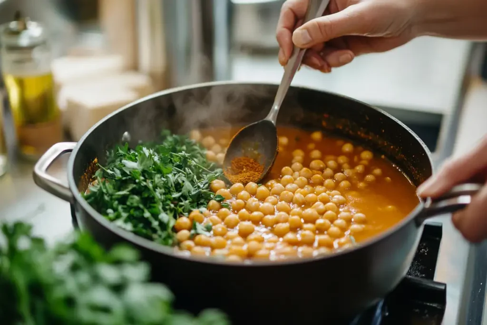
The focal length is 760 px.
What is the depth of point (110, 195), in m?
0.718
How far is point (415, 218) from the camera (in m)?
0.631
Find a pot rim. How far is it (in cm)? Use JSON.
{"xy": [207, 259], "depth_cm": 58.5}
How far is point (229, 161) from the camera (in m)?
0.866
